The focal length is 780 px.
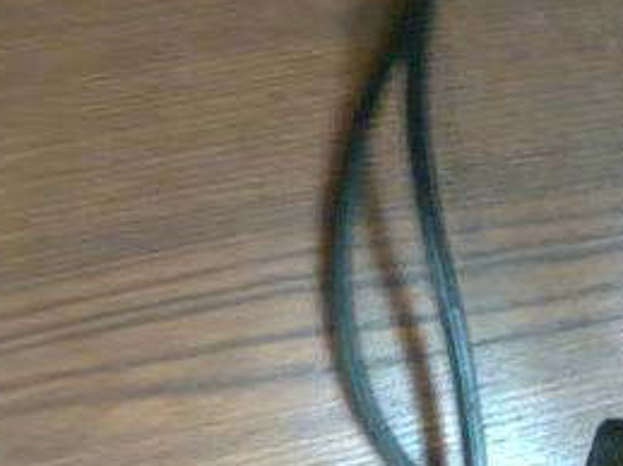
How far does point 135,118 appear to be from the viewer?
17.9 centimetres

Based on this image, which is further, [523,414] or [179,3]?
[523,414]

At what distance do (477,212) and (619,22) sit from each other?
6.4 centimetres

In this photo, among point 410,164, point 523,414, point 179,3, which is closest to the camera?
point 179,3

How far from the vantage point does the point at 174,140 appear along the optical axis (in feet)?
0.601

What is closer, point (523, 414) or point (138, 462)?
point (138, 462)

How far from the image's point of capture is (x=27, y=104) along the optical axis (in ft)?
0.563

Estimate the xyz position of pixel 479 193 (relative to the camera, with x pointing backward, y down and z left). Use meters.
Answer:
(-0.209, -0.011, -0.043)

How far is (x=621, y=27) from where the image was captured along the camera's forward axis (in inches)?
8.42

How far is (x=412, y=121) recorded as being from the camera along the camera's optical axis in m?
0.200

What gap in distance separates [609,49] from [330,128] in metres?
0.081

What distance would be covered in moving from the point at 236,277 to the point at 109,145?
0.045m

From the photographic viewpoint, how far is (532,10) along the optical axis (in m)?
0.205

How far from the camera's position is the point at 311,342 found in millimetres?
202

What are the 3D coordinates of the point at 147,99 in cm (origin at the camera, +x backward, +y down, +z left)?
(-17.9, -3.1, 3.9)

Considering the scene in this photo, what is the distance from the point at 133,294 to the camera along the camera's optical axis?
0.186 meters

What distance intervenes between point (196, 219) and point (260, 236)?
1.7cm

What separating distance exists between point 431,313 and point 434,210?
0.090 feet

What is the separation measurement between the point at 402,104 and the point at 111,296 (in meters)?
0.086

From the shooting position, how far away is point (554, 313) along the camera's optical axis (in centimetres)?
22.2

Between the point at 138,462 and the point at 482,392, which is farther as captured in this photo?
the point at 482,392

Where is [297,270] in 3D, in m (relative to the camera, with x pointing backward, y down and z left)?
(-0.198, 0.009, 0.004)

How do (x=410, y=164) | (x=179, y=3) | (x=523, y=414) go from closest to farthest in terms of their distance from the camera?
1. (x=179, y=3)
2. (x=410, y=164)
3. (x=523, y=414)
